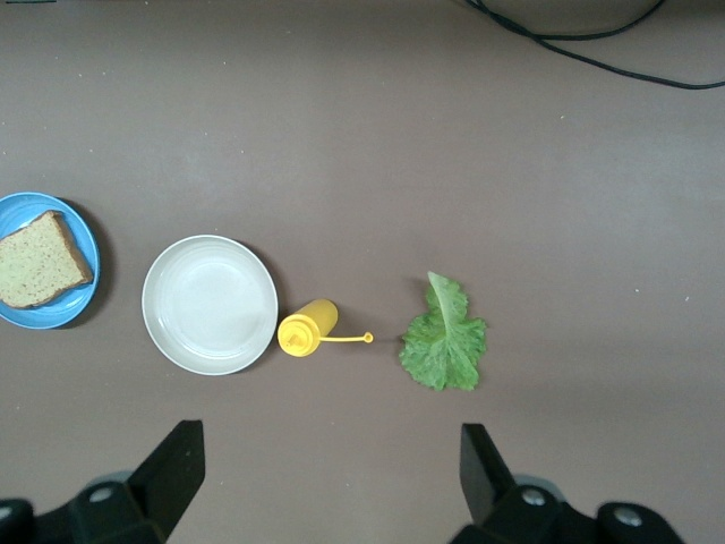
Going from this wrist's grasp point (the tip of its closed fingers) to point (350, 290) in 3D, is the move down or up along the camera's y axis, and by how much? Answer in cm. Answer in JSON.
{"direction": "up", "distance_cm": 3.6}

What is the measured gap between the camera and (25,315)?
0.643 meters

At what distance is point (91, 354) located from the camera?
660mm

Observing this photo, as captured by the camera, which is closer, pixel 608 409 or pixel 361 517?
pixel 608 409

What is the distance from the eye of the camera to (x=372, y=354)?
0.622 m

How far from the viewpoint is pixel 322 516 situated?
650 mm

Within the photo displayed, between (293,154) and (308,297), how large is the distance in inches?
7.88

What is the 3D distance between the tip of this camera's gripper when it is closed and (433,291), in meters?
0.451

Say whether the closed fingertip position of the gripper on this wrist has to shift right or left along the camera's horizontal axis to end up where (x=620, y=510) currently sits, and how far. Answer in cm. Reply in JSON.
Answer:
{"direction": "right", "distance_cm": 6.8}

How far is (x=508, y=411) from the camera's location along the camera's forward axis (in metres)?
0.613

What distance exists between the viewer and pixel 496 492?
0.112 m

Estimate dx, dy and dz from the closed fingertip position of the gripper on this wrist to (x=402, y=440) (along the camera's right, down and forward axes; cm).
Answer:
(6.4, 17.9, 46.5)

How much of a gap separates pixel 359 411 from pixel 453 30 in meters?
0.538

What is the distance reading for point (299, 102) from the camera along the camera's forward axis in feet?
1.968

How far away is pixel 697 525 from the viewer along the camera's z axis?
60.2 centimetres

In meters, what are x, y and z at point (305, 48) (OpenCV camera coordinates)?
(-0.082, -0.307, 0.592)

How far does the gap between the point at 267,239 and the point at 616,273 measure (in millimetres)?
478

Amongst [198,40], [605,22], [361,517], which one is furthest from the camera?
[361,517]

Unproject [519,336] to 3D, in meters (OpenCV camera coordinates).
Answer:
(0.212, 0.085, 0.602)

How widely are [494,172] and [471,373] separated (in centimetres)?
27.2

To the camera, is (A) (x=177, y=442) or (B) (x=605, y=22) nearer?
(A) (x=177, y=442)

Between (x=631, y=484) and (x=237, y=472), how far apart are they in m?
0.566

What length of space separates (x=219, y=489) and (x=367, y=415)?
0.258 meters

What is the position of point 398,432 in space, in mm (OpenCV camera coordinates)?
(47, 227, 629)

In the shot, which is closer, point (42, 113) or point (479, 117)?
point (479, 117)

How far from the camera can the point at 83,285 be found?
63.6 centimetres

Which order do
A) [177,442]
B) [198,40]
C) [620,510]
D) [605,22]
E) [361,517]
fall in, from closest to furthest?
1. [620,510]
2. [177,442]
3. [605,22]
4. [198,40]
5. [361,517]
